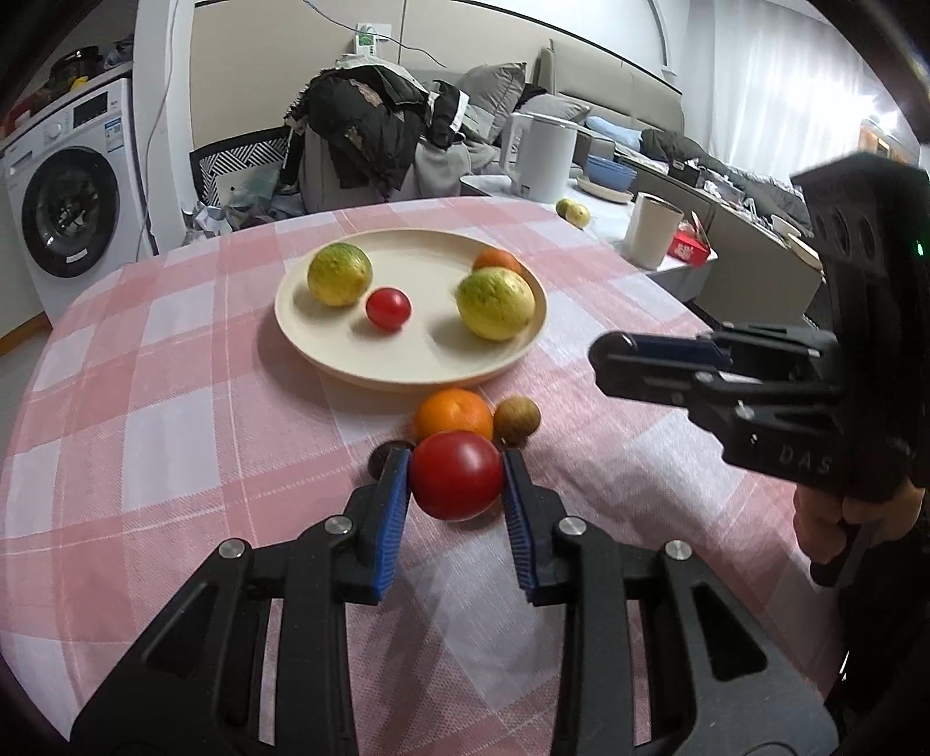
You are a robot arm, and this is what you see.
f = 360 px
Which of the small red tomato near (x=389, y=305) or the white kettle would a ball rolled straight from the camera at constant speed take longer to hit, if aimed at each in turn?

The white kettle.

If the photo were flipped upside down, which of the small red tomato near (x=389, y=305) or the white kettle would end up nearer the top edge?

The small red tomato.

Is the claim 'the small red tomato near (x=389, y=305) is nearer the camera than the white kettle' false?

No.

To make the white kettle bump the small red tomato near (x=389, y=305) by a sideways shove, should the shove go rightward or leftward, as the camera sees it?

Leftward.

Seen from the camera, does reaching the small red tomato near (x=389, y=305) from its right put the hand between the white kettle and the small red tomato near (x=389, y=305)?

Yes.

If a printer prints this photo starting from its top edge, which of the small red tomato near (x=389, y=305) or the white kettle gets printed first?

The white kettle.

